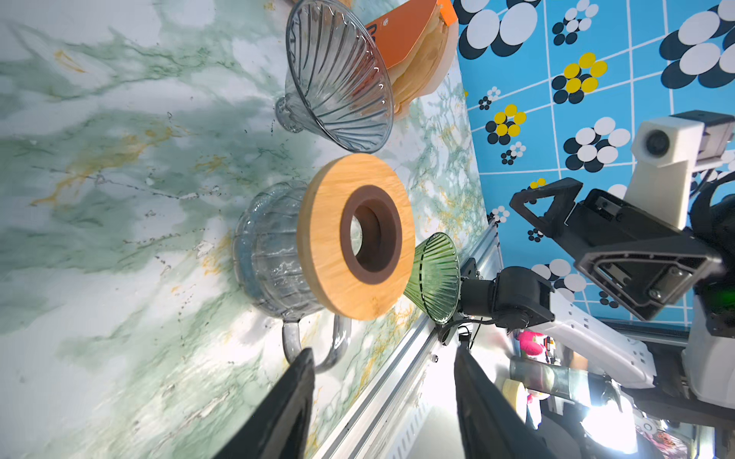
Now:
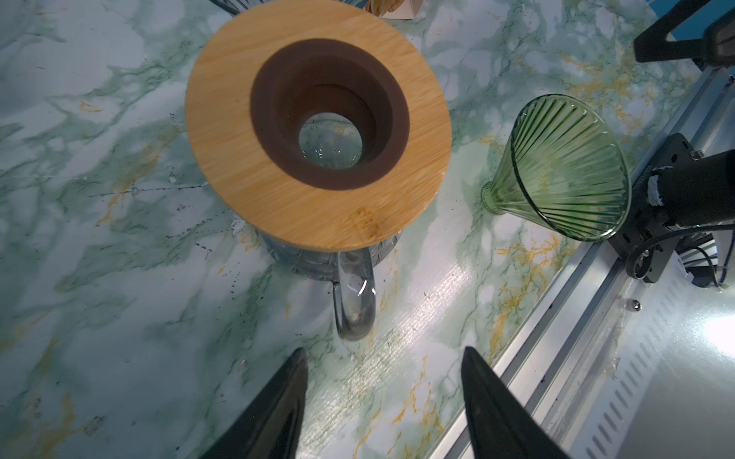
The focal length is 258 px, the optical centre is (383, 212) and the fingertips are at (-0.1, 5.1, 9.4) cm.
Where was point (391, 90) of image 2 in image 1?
[398, 227]
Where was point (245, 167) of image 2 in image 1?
[332, 260]
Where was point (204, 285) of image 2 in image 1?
[153, 301]
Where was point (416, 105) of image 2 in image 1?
[405, 239]
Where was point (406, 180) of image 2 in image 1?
[394, 283]
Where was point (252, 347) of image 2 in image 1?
[183, 371]
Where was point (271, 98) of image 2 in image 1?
[349, 217]
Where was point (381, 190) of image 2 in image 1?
[384, 287]
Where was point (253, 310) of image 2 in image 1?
[195, 335]
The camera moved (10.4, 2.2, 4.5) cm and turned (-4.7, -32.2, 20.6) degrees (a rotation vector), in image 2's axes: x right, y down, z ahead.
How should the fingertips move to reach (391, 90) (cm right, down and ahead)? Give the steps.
Match in image 1: (398, 227)
Lens distortion: small
With the camera's turn undone = (398, 227) rotated by (4.7, 32.2, -20.6) degrees = (565, 168)
Parallax in x = 565 − 391 = 174 px
Pixels from centre = 565 − 383 = 182 px
Depth = (focal length × move right − pixels from centre × move ahead) ÷ parallax = (258 × 10.4 − 182 × 4.5) ÷ 174 = (2683.2 − 819) ÷ 174 = 1864.2 ÷ 174 = 10.7 cm
Right of the camera ≈ 0.3 cm
Down from the camera ≈ -4.7 cm
From the fingertips = (right, down, depth) − fingertips = (0.3, -4.7, 10.7) − (-0.1, 5.1, 9.4) = (0.4, -9.8, 1.3) cm
Between the fingers? no
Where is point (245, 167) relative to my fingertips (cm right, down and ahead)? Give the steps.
Match in image 1: (332, 260)
Lens distortion: small
With the camera's turn undone = (332, 260) rotated by (4.7, 32.2, -20.6) degrees = (497, 229)
Parallax in x = 497 − 245 = 252 px
Pixels from centre = 497 − 383 = 114 px
Depth = (focal length × move right − pixels from centre × move ahead) ÷ parallax = (258 × 10.4 − 114 × 4.5) ÷ 252 = (2683.2 − 513) ÷ 252 = 2170.2 ÷ 252 = 8.6 cm
Right of the camera = (x − centre x) × depth ÷ focal length = (245 − 383) × 8.6 ÷ 258 = -4.6 cm
Down from the camera = (y − centre y) × depth ÷ focal length = (167 − 212) × 8.6 ÷ 258 = -1.5 cm
From the fingertips = (right, down, depth) − fingertips = (-4.6, -1.5, 8.6) − (-0.1, 5.1, 9.4) = (-4.5, -6.6, -0.8) cm
Between the fingers? no
